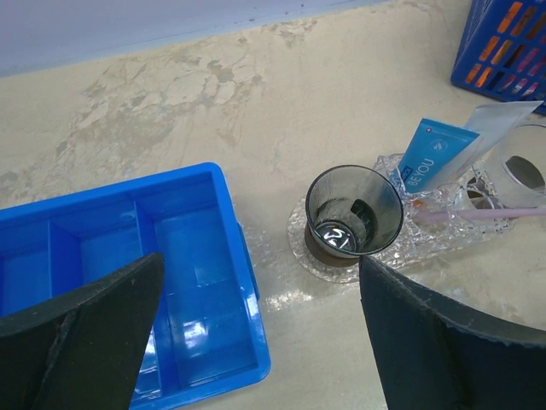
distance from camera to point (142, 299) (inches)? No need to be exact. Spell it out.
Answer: Five inches
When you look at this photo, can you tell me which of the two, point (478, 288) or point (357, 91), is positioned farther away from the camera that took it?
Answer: Point (357, 91)
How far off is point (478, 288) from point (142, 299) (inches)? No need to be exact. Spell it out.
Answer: Fifteen inches
